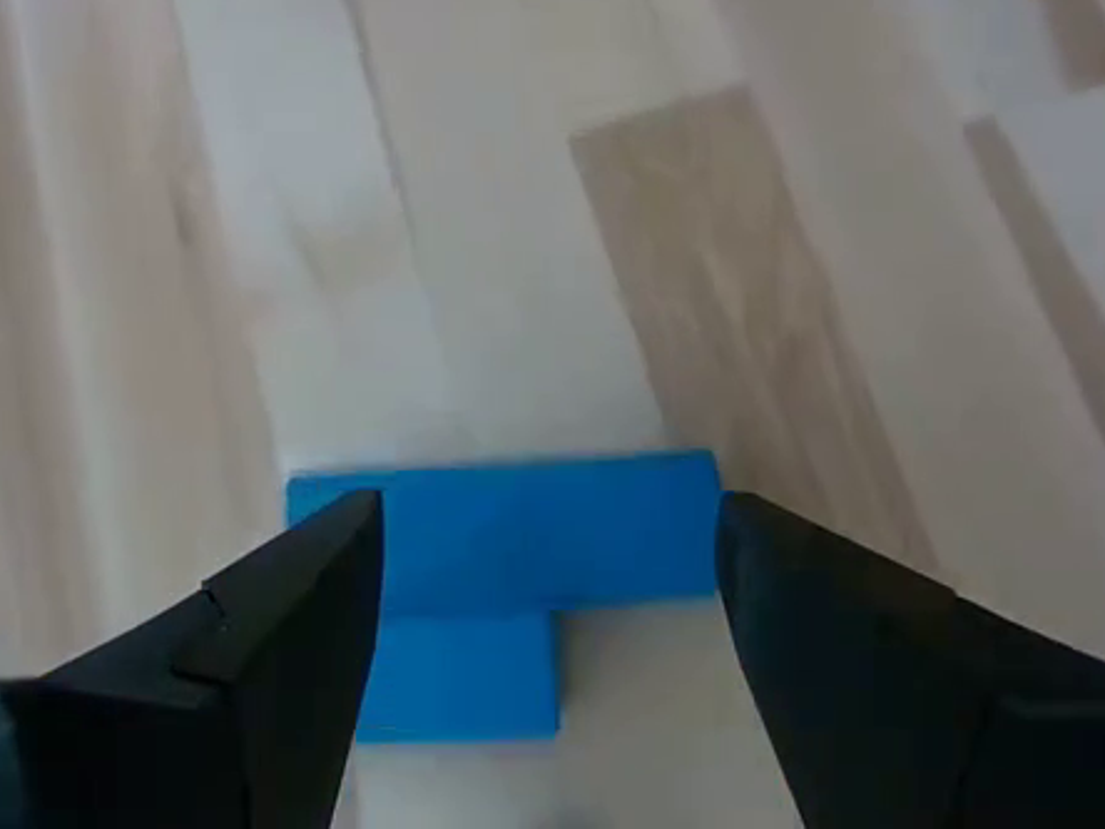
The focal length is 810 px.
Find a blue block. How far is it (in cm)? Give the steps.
Position in the image: (461, 688)
Edges: (455, 619), (458, 741)
Span in the image = sqrt((458 - 455)^2 + (741 - 619)^2) = 122 px
True span: about 2.3 cm
Depth = focal length * true span / span in the image = 810 * 2.3 / 122 = 15.3 cm
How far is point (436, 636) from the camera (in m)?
0.161
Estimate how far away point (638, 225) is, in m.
0.191
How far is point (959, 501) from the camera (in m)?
0.174
